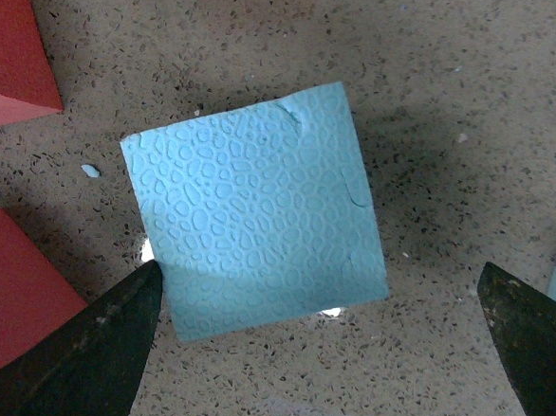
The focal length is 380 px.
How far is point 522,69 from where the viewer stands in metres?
0.16

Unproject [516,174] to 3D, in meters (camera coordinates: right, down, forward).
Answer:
(0.104, -0.014, 0.163)

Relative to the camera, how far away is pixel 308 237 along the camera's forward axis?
96 millimetres

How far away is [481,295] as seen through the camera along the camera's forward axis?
10.1 cm

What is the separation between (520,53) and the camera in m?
0.16

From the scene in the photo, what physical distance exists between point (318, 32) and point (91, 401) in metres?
0.14

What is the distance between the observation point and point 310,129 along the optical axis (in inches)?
3.70

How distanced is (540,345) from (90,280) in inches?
6.02

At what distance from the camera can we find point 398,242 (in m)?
0.16

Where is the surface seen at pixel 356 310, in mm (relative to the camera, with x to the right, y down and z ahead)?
(34, 44, 163)

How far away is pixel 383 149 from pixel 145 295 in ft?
0.37

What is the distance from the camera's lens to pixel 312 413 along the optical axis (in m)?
0.17

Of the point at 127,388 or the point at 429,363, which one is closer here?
the point at 127,388

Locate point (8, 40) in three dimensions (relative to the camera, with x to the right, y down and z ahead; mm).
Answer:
(-88, -55, 124)

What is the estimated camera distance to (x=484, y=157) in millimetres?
161

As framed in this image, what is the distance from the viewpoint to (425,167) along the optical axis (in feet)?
0.52

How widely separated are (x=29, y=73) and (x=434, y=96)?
0.15 metres

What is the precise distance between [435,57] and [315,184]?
101mm

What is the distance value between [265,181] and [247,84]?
73mm
